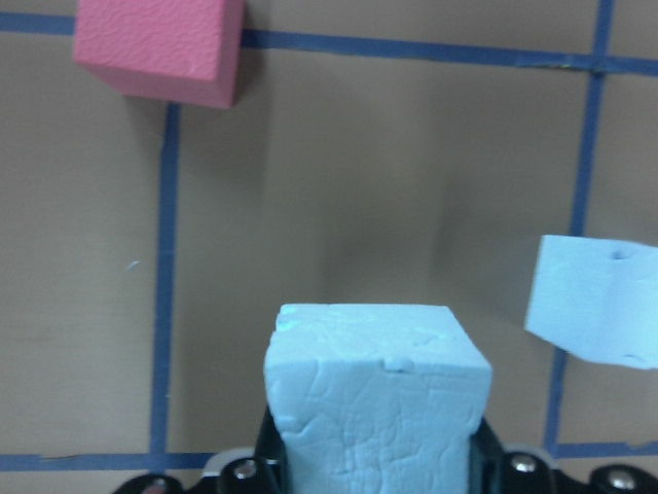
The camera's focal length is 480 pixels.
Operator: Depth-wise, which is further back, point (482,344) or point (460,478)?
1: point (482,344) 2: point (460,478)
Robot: 1
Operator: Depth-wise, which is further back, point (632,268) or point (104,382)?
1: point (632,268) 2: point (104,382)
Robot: 2
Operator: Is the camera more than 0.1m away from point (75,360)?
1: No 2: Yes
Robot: 2
